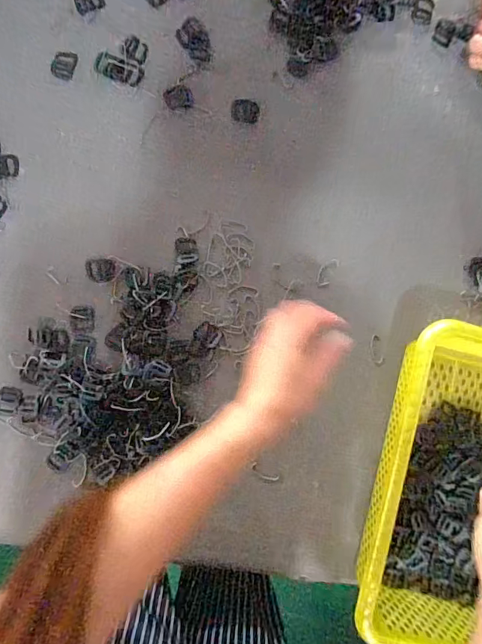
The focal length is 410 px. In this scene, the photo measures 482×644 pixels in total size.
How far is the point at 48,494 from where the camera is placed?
1.565 feet

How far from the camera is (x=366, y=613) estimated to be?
0.433 meters

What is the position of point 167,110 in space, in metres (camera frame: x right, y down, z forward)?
(-0.089, -0.255, 0.500)

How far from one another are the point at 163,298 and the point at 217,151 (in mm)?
190

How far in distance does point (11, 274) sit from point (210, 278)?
0.233 meters

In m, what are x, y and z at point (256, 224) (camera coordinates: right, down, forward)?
(0.020, -0.119, 0.508)

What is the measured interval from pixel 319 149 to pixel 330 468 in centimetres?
40.1

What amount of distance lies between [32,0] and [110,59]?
11.1 centimetres

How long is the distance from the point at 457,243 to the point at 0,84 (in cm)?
59.1

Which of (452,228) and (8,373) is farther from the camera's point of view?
(452,228)

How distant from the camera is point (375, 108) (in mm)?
528

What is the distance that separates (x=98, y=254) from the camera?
49.4 cm

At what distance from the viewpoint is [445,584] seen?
514 millimetres

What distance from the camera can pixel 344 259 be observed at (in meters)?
0.523

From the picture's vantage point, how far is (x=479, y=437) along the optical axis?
0.530 metres

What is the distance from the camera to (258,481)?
51.4cm

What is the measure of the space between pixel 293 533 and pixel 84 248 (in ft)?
1.426

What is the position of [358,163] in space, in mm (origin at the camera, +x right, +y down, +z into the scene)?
(150, -202, 527)

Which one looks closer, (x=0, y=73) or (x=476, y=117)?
(x=0, y=73)

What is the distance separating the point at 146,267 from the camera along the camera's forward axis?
0.495 metres
